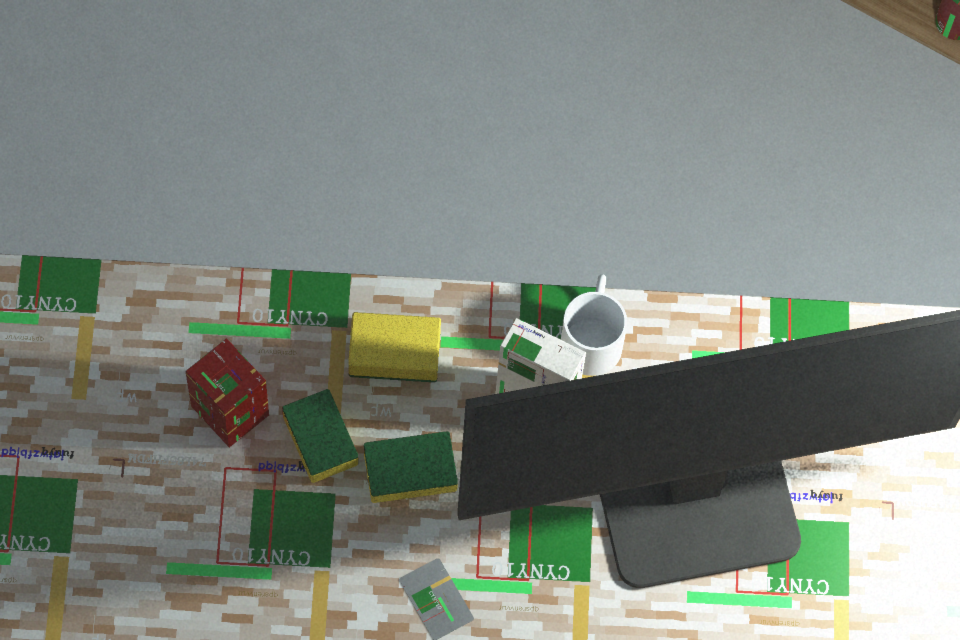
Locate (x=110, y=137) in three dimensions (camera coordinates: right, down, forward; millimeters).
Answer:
(-567, -280, 4537)

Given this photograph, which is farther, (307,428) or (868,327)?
(307,428)

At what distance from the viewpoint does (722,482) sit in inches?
135.26

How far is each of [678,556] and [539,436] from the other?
0.393 m

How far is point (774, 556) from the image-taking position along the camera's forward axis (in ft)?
11.333

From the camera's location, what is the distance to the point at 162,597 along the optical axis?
3.422 m

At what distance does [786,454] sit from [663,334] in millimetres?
282

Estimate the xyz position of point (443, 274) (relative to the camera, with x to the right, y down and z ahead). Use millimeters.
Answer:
(-55, -69, 4466)

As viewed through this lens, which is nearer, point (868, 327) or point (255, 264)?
point (868, 327)

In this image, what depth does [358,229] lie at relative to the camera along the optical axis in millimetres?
4490

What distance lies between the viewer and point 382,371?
3511mm

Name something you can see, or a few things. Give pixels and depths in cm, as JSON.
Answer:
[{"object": "sponge", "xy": [320, 435], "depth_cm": 347.1}, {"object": "monitor", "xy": [707, 440], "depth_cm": 325.5}]

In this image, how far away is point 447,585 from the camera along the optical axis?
3438 mm

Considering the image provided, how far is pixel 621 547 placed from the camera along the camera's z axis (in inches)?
135.93

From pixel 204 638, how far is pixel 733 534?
62.8 cm

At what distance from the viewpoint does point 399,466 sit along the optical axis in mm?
3461

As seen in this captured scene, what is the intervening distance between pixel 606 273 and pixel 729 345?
0.921 metres
